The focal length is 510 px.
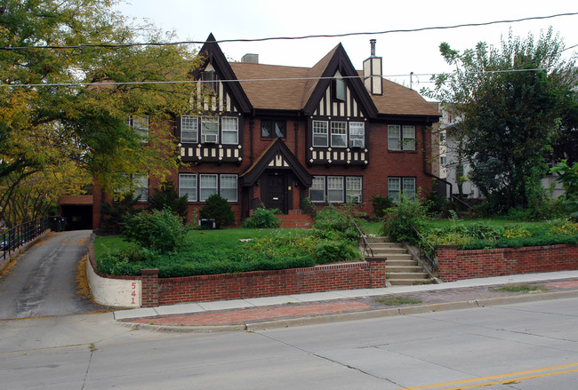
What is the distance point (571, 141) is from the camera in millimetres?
31250

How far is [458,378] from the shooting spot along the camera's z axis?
6.61 m

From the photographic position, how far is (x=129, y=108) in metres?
17.2

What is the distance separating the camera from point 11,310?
45.9 feet

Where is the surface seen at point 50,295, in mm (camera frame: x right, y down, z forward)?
(-7361, 3098, 15859)

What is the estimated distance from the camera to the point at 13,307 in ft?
47.0

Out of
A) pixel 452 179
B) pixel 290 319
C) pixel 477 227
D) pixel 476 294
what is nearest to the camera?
pixel 290 319

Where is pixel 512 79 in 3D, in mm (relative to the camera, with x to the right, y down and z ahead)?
(11107, -5741, 25547)

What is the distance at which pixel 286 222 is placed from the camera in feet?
83.9

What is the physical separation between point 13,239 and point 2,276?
560 cm

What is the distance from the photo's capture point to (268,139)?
92.5 ft

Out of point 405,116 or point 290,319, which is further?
point 405,116

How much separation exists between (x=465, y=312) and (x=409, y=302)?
1398 mm

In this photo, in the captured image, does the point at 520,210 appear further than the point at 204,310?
Yes

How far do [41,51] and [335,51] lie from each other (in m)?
16.3

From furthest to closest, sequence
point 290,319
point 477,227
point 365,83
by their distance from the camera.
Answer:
point 365,83 → point 477,227 → point 290,319

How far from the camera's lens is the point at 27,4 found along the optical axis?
51.7 feet

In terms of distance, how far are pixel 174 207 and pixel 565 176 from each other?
699 inches

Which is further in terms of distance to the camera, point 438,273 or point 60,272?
point 60,272

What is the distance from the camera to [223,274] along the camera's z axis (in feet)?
47.1

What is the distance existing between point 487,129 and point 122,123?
1814 centimetres

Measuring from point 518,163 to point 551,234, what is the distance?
919 cm

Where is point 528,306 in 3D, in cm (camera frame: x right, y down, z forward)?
(591, 274, 1270)
